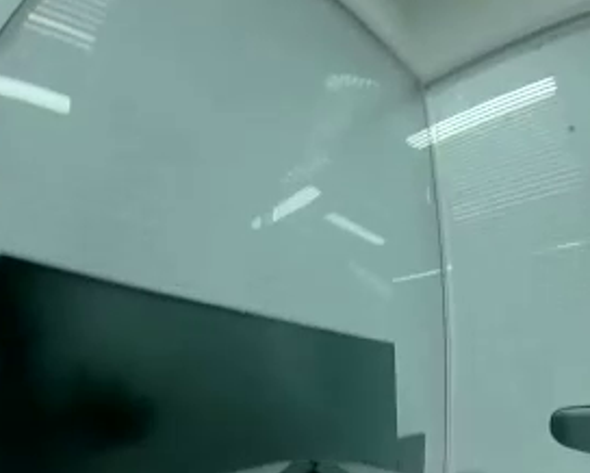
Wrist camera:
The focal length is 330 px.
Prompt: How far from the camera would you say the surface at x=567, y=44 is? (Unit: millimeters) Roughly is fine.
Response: 919

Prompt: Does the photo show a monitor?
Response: Yes.

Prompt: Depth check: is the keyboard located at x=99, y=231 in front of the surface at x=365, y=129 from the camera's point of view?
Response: Not found.

